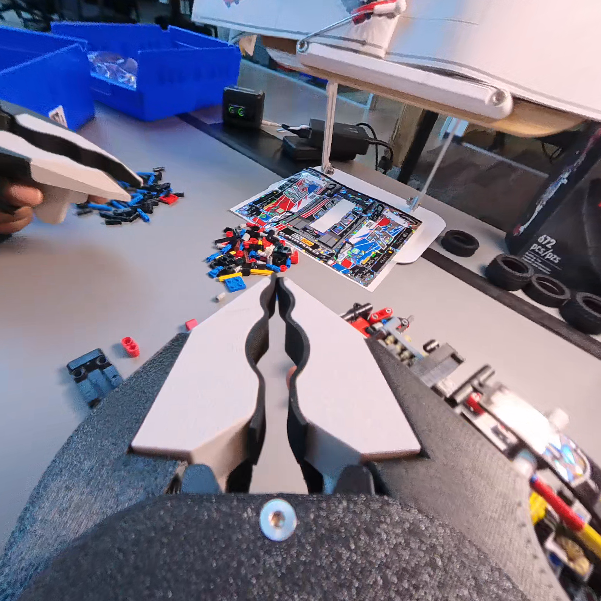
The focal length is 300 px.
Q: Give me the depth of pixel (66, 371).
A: Pixel (66, 371) sits about 199 mm away.
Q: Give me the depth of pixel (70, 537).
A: Pixel (70, 537) sits about 47 mm away.
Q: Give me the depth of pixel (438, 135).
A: Pixel (438, 135) sits about 3340 mm away.
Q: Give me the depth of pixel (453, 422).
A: Pixel (453, 422) sits about 72 mm away.
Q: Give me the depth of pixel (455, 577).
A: Pixel (455, 577) sits about 45 mm away.
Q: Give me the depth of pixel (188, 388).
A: Pixel (188, 388) sits about 75 mm away.
